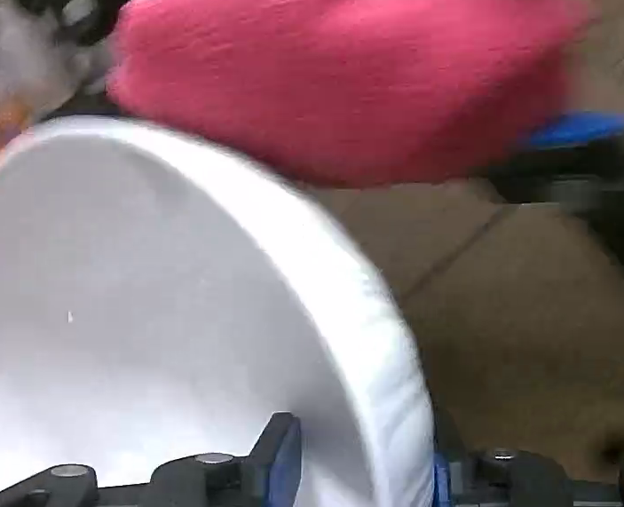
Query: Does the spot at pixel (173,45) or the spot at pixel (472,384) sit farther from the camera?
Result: The spot at pixel (472,384)
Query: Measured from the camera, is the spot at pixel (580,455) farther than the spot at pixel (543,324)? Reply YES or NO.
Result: NO
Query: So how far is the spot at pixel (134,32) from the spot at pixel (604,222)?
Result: Approx. 10.6 centimeters
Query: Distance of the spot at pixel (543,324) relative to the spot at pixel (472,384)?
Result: Approx. 2.8 centimeters
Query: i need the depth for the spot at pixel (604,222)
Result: Approx. 13.4 centimeters
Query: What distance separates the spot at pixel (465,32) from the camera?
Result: Approx. 11.1 centimeters
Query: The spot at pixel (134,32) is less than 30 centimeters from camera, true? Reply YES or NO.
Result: YES
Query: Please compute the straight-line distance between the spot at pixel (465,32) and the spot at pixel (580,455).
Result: Approx. 10.7 centimeters
